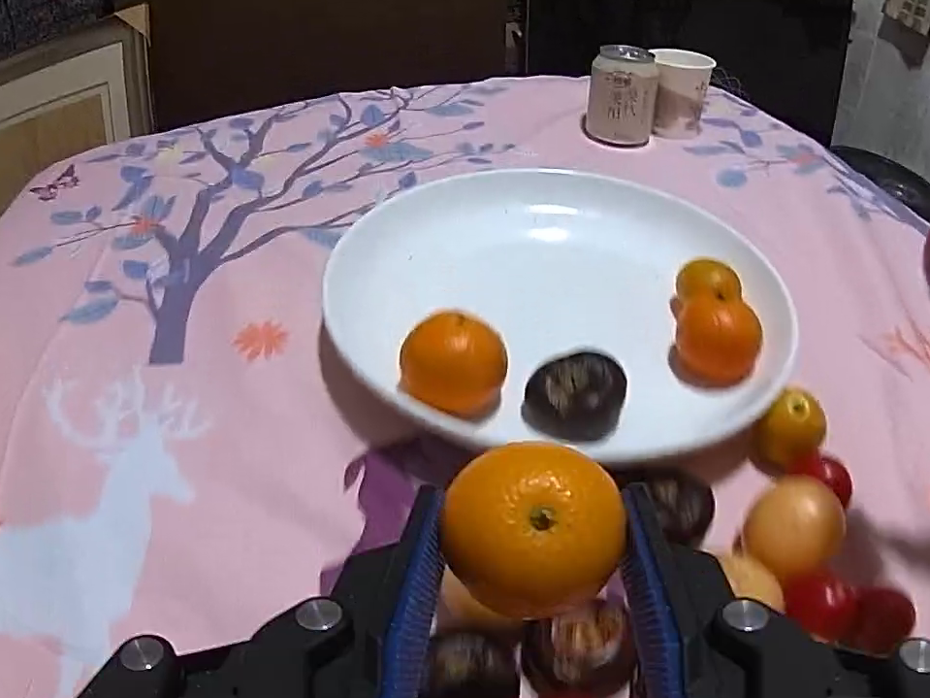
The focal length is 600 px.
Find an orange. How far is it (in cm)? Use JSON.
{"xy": [529, 515], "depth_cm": 9.6}
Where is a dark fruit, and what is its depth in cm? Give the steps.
Location: (573, 397)
Edges: (524, 391), (625, 399)
Size in the image = sqrt((625 - 524)^2 + (399 - 391)^2) = 101 px
Real size: about 4.5 cm
Distance from the camera = focal length * real size / size in the image = 600 * 4.5 / 101 = 26.7 cm
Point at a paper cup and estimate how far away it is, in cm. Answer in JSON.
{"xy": [681, 69], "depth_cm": 51.8}
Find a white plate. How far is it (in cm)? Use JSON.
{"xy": [567, 261], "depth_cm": 37.9}
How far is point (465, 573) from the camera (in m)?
0.100
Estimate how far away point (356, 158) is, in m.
0.494
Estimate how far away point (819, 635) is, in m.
0.184
